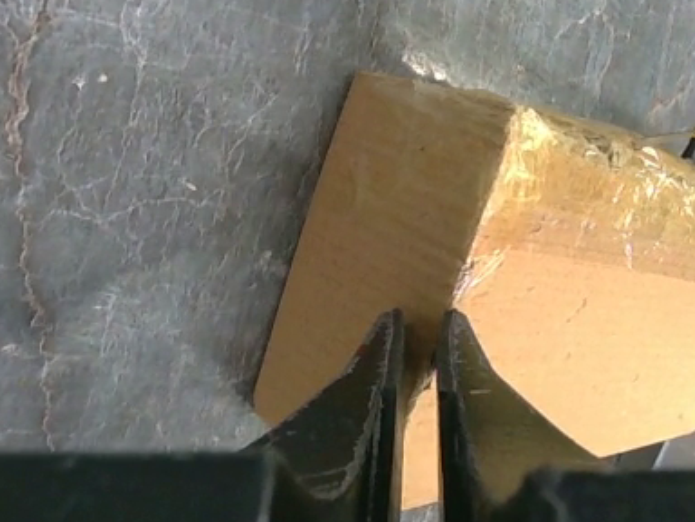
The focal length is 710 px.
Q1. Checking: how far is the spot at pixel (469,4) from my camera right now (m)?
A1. about 0.186 m

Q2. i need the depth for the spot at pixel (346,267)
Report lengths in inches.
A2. about 6.4 in

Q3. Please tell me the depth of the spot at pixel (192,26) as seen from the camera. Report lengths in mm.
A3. about 143 mm

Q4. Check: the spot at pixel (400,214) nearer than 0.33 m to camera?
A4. yes

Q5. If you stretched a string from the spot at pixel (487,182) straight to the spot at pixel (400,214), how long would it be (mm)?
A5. about 23 mm

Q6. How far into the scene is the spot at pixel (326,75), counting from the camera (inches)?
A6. about 6.6 in

